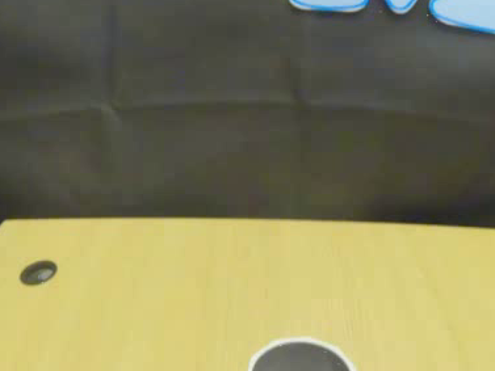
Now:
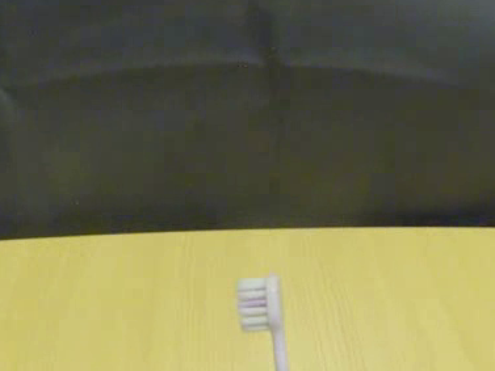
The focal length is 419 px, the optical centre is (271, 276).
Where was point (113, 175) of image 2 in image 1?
[186, 175]
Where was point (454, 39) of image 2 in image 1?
[422, 82]
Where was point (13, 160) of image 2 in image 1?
[114, 160]
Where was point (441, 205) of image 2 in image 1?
[424, 207]
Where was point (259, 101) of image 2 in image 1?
[288, 128]
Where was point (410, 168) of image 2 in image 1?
[397, 177]
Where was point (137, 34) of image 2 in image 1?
[209, 79]
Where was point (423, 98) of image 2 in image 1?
[402, 126]
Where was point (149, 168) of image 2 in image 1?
[211, 172]
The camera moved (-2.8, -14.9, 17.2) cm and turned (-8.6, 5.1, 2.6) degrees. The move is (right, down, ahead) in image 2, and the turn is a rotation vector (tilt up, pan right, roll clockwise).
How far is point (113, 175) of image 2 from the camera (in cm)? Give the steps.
Same point in image 1: (186, 175)
Lens distortion: too large to triangulate
Estimated depth: about 45.5 cm
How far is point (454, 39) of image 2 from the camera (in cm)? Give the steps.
Same point in image 1: (422, 82)
Lens distortion: too large to triangulate
Estimated depth: about 36.0 cm
